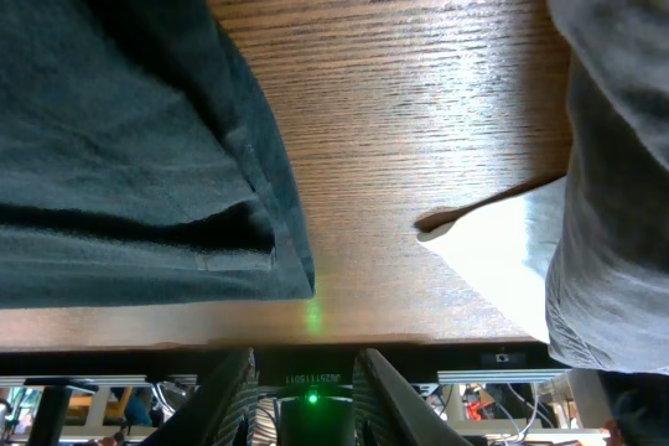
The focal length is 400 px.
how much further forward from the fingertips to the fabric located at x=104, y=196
Something like 45 mm.

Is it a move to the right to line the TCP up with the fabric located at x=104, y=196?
no

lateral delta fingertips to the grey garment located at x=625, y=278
Best guess: 65 mm to the right.

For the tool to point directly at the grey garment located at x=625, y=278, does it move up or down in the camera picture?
Head up to aim at the grey garment located at x=625, y=278.

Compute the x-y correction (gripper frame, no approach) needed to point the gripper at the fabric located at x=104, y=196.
The alignment correction needed for the fabric located at x=104, y=196 in the gripper's frame is 63 mm to the left and 26 mm up.

